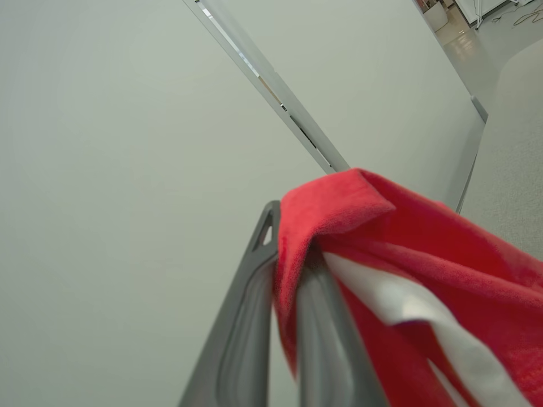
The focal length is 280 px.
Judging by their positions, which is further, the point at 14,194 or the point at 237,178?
the point at 237,178

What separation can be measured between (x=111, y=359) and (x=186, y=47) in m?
0.59

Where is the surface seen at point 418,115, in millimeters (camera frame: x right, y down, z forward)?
(539, -325, 982)

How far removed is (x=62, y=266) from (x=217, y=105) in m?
0.40

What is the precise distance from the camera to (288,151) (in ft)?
2.18

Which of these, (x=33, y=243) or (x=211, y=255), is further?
(x=211, y=255)

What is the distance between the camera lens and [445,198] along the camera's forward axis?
975mm

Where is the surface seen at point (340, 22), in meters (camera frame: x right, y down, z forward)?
(0.219, -0.569, 0.832)

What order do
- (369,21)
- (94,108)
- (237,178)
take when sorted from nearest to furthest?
(94,108) → (237,178) → (369,21)

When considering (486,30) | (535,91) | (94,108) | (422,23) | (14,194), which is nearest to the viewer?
(14,194)

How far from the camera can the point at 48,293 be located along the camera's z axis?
0.39 meters

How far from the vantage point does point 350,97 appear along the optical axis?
0.81 m

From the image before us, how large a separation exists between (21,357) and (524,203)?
2.713 ft

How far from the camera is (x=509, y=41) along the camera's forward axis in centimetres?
219.6

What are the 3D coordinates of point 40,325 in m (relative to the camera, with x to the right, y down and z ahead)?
(-0.323, 0.172, 0.377)

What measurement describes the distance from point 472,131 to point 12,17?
59.81 inches

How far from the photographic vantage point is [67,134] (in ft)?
1.40

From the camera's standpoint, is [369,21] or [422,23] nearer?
[369,21]

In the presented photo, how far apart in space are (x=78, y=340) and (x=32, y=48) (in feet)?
1.51

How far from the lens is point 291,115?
695 millimetres

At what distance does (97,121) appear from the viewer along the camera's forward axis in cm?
45.1

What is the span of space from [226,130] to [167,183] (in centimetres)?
17.4

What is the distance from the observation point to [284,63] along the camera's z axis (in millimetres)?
694
